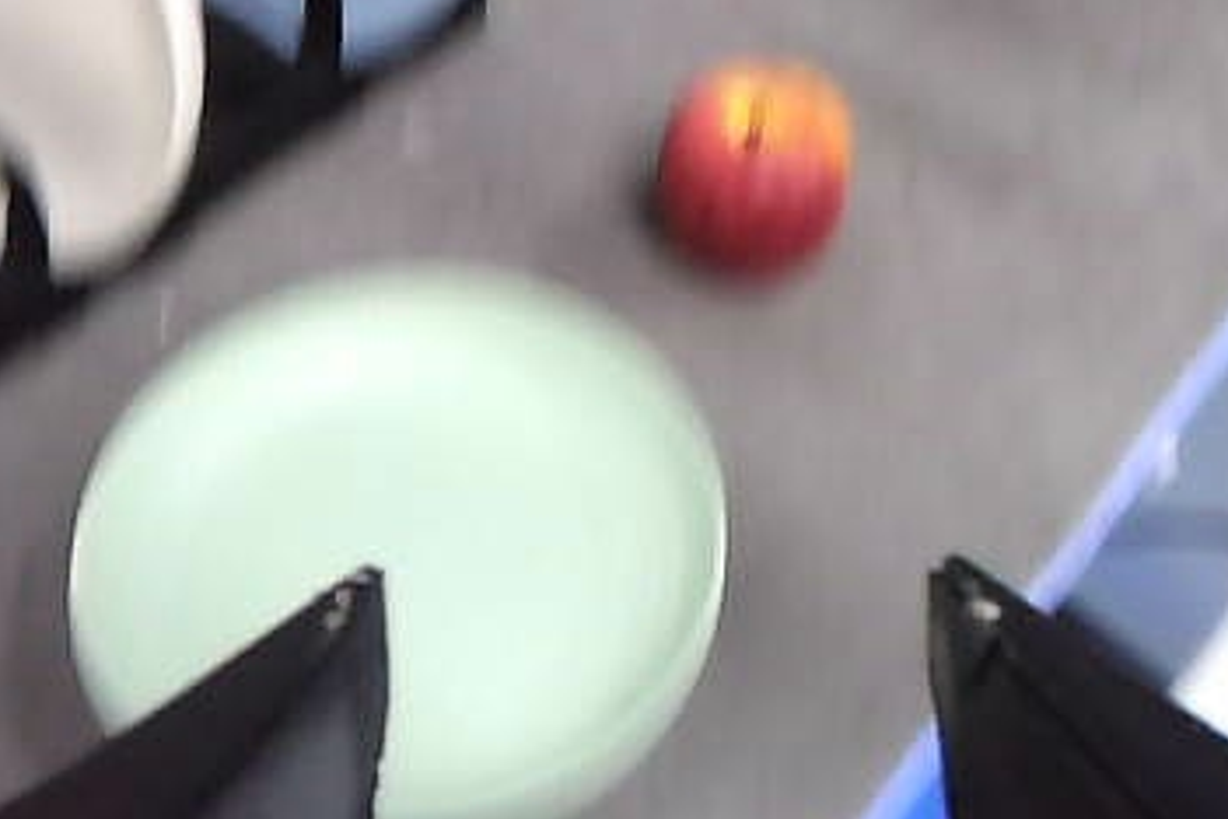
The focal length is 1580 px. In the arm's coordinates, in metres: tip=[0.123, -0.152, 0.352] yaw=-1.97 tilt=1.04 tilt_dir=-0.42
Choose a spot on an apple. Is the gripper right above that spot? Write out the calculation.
Apple: pixel (750, 166)
Spot straight below the gripper: below the picture
Gap right in the picture ~ 0.039 m
Gap up in the picture ~ 0.330 m
Picture right, in the arm's axes = (cos(yaw), sin(yaw)) = (cos(-1.97), sin(-1.97)) = (-0.389, -0.921)
Picture up, in the arm's axes = (-sin(yaw), cos(yaw)) = (0.921, -0.389)
Move = gap right * picture right + gap up * picture up = 0.039 * (-0.389, -0.921) + 0.330 * (0.921, -0.389) = (0.289, -0.164) m
Goal = tip + move = (0.123, -0.152) + (0.289, -0.164) = (0.412, -0.316) m
Distance to move = sqrt(0.289**2 + (-0.164)**2) = 0.332 m
Lined up (within 0.02 m)? 0.332 >= 0.02, so no
